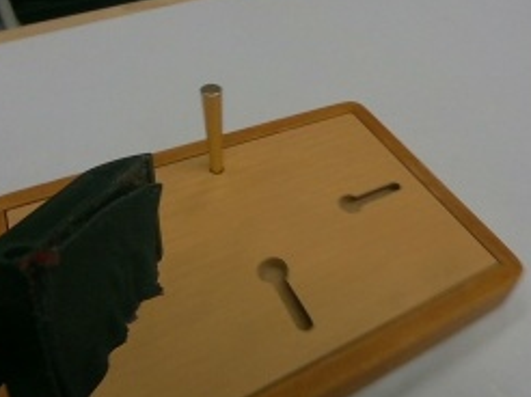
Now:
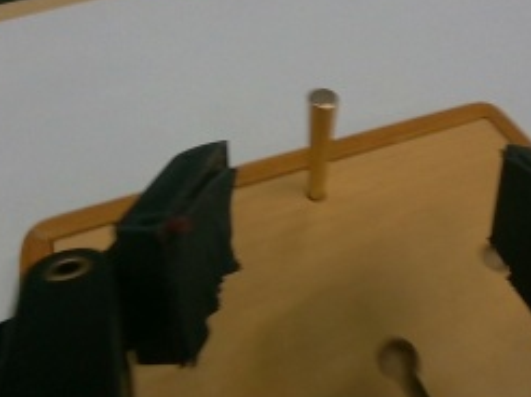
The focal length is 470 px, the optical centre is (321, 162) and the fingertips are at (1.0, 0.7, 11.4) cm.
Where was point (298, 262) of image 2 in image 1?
[201, 214]
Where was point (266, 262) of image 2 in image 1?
[177, 215]
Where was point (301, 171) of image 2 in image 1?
[206, 154]
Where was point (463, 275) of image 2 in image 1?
[324, 216]
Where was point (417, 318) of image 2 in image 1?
[289, 244]
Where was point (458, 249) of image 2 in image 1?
[322, 200]
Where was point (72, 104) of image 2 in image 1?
[13, 119]
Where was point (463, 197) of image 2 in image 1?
[328, 166]
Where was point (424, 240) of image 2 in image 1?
[297, 195]
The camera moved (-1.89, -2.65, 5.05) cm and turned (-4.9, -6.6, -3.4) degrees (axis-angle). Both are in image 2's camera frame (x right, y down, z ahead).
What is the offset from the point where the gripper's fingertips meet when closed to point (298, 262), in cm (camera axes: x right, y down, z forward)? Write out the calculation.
Match in image 1: (201, 214)
Lens distortion: small
Without the rotation = (201, 214) rotated by (4.9, 6.6, 3.4) degrees = (256, 167)
Parallax in y = 167 - 262 = -95 px
Pixels from centre = 167 - 162 = 5 px
Depth = (focal length * move down - pixels from centre * move ahead) / parallax = (470 * (-2.65) - 5 * 5.05) / (-95) = (-1245.5 - 25.25) / (-95) = -1270.75 / (-95) = 13.4 cm
Right of the camera = (x - centre x) * depth / focal length = (298 - 321) * 13.4 / 470 = -0.7 cm
Down from the camera = (y - centre y) * depth / focal length = (262 - 162) * 13.4 / 470 = 2.9 cm
Offset = (right, down, depth) - fingertips = (-0.7, 2.9, 13.4) - (1.0, 0.7, 11.4) = (-1.7, 2.2, 2.0) cm
Between the fingers? no
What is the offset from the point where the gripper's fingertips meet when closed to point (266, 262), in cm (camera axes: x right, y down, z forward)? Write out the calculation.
Match in image 1: (177, 215)
Lens distortion: small
Without the rotation = (177, 215) rotated by (4.9, 6.6, 3.4) degrees = (233, 167)
Parallax in y = 167 - 262 = -95 px
Pixels from centre = 167 - 162 = 5 px
Depth = (focal length * move down - pixels from centre * move ahead) / parallax = (470 * (-2.65) - 5 * 5.05) / (-95) = (-1245.5 - 25.25) / (-95) = -1270.75 / (-95) = 13.4 cm
Right of the camera = (x - centre x) * depth / focal length = (266 - 321) * 13.4 / 470 = -1.6 cm
Down from the camera = (y - centre y) * depth / focal length = (262 - 162) * 13.4 / 470 = 2.9 cm
Offset = (right, down, depth) - fingertips = (-1.6, 2.9, 13.4) - (1.0, 0.7, 11.4) = (-2.6, 2.2, 2.0) cm
Between the fingers? no
